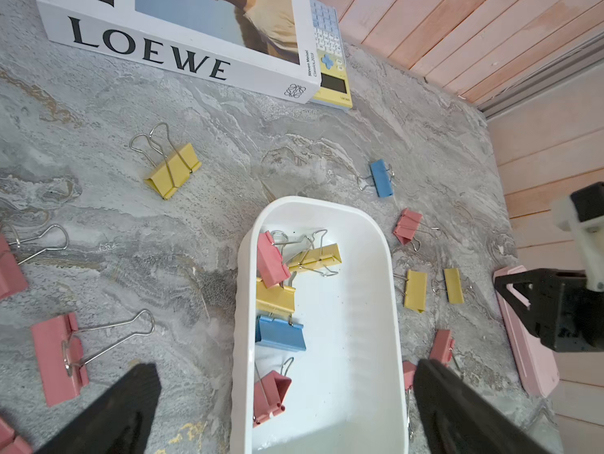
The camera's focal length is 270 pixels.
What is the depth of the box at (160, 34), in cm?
27.2
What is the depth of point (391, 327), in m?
0.271
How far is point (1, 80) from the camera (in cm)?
21.4
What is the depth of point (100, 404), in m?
0.073
